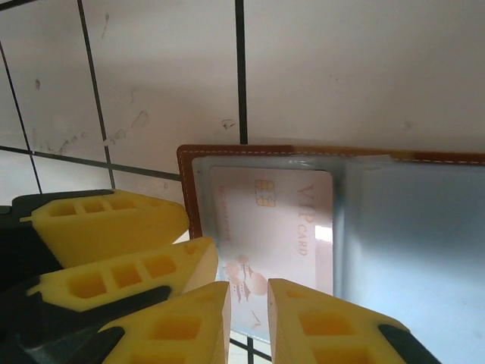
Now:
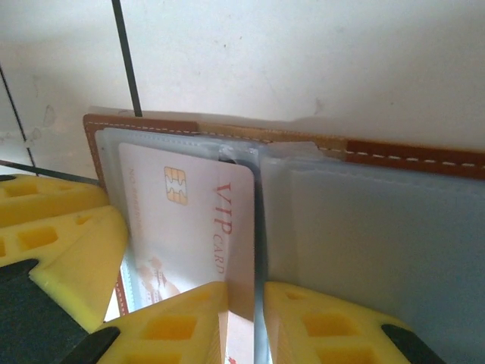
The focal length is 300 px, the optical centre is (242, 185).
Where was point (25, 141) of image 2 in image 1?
[104, 140]
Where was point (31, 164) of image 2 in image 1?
[105, 160]
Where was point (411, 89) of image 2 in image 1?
[476, 119]
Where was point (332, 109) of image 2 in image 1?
[417, 129]
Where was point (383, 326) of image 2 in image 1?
on the gripper
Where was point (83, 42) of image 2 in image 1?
[198, 64]
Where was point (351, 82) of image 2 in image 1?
[433, 112]
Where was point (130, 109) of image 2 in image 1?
[235, 119]
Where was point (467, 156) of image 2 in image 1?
out of view
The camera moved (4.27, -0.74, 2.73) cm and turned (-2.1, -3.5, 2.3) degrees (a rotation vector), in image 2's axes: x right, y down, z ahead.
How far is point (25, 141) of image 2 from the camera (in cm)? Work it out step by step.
Match in image 1: (104, 140)
Lens distortion: small
With the camera's turn undone = (104, 140) rotated by (2.1, 3.5, -2.3) degrees = (123, 135)
Shift in x = 123 - 25 = 98 px
Pixels from centre = 123 - 242 = -119 px
Depth = (focal length * move right - pixels from centre * move ahead) / shift = (300 * 4.27 - (-119) * 2.73) / 98 = (1281 - (-324.87)) / 98 = 1605.87 / 98 = 16.4 cm
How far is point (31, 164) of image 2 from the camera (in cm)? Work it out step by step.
Match in image 1: (105, 160)
Lens distortion: small
With the camera's turn undone = (105, 160) rotated by (2.1, 3.5, -2.3) degrees = (125, 155)
Shift in x = 125 - 31 = 94 px
Pixels from centre = 125 - 242 = -117 px
Depth = (focal length * move right - pixels from centre * move ahead) / shift = (300 * 4.27 - (-117) * 2.73) / 94 = (1281 - (-319.41)) / 94 = 1600.41 / 94 = 17.0 cm
